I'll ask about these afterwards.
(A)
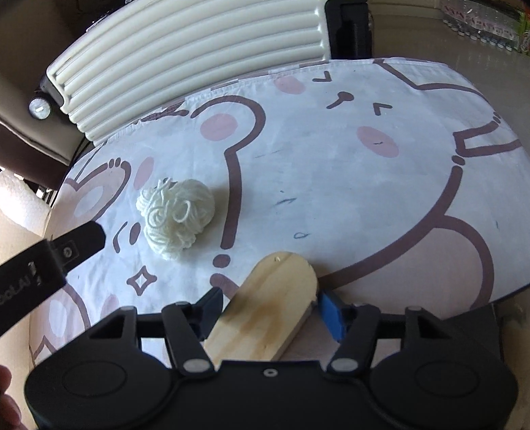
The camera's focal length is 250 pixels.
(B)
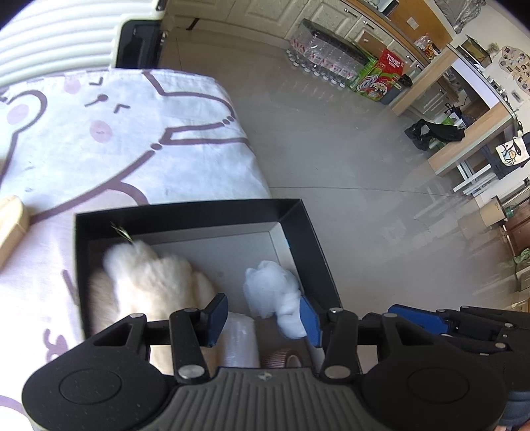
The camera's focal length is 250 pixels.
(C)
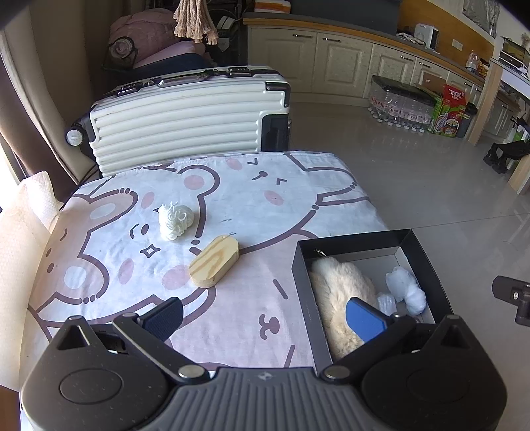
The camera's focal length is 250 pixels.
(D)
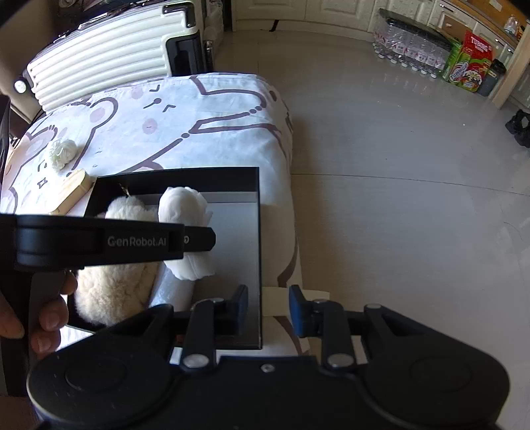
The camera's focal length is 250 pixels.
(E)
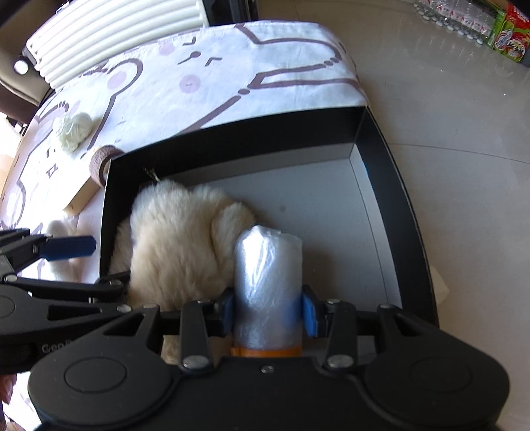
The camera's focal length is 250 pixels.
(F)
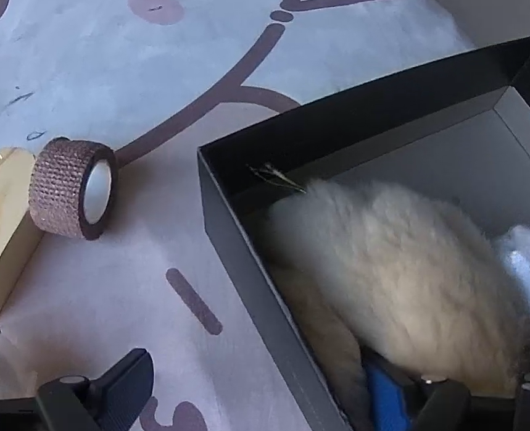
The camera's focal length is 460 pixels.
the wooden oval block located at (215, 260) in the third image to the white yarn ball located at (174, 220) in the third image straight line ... 0.100 m
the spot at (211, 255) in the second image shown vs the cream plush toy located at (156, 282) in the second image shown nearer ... the cream plush toy located at (156, 282) in the second image shown
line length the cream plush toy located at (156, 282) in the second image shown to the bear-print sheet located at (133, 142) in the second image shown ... 0.203 m
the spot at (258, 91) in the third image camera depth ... 0.460 m
